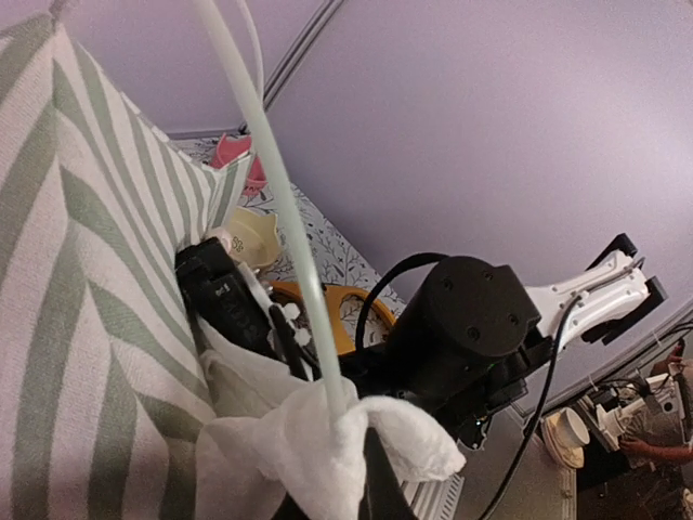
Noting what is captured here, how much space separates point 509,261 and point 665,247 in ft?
1.141

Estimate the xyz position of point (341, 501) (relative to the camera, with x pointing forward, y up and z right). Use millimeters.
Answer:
(61, -48, 0)

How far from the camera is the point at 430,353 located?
16.6 centimetres

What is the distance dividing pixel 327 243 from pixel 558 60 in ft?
1.964

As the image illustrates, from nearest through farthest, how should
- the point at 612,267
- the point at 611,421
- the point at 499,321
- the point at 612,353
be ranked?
the point at 499,321
the point at 612,267
the point at 612,353
the point at 611,421

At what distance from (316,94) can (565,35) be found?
0.559m

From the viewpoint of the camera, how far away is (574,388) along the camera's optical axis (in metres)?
0.707

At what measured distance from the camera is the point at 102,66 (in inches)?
16.93

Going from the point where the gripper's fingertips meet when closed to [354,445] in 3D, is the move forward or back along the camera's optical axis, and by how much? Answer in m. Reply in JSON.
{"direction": "back", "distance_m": 0.021}

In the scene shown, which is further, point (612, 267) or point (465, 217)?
point (465, 217)

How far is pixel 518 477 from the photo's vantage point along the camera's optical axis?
625 millimetres

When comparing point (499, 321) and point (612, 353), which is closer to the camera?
point (499, 321)

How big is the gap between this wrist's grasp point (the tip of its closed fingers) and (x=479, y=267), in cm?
12.0

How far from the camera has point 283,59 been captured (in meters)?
0.777

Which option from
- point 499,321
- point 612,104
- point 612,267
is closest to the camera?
point 499,321

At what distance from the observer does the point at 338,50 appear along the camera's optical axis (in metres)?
0.746

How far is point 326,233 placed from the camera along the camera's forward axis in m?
0.783

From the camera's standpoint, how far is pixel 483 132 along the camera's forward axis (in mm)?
667

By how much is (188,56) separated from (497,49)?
0.581m

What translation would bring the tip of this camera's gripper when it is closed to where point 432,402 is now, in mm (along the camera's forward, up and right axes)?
(99, -31, 50)

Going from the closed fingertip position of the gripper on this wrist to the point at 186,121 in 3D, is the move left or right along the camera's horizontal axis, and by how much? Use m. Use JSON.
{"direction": "left", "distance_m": 0.330}

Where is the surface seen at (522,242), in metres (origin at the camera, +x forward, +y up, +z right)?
(0.692, 0.026, 0.364)

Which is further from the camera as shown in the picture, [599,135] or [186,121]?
[186,121]

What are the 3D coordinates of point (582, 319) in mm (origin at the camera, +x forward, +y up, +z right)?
(266, -54, 202)

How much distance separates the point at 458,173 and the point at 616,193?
330 millimetres

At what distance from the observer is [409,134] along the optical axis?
735 millimetres

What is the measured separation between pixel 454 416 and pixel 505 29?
694 millimetres
